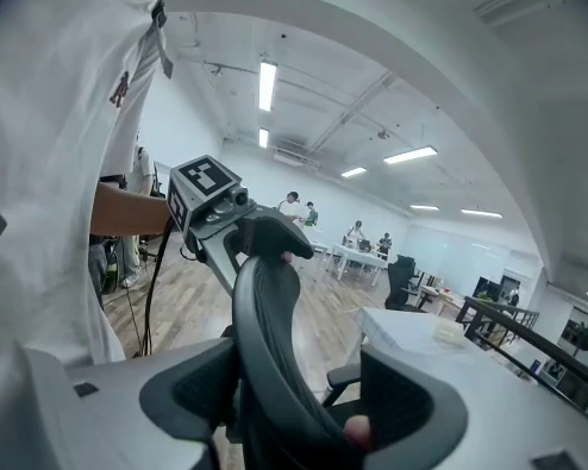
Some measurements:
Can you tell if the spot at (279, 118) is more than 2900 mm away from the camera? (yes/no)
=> yes
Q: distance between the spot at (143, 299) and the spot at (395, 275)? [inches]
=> They're about 123.0 in apart.
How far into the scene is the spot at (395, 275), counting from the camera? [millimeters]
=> Approximately 2260 mm.
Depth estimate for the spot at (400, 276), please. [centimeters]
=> About 225.9 cm from the camera.
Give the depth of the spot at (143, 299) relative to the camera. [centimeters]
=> I'd estimate 151.5 cm.
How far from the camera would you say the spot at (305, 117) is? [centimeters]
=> 388.2 cm from the camera.
